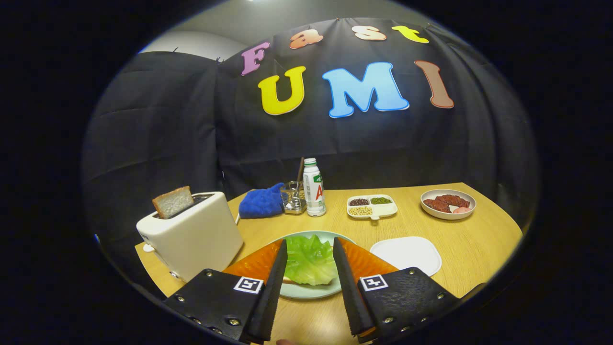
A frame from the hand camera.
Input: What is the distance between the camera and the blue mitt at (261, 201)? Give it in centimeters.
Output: 52.4
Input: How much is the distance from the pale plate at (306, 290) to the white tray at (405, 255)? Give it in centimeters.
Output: 20.2
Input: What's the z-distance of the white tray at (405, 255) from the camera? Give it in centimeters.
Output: 23.3
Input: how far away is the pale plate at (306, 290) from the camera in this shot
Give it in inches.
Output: 7.4
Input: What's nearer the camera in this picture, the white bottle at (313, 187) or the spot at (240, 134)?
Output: white bottle at (313, 187)
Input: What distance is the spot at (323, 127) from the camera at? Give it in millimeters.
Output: 677
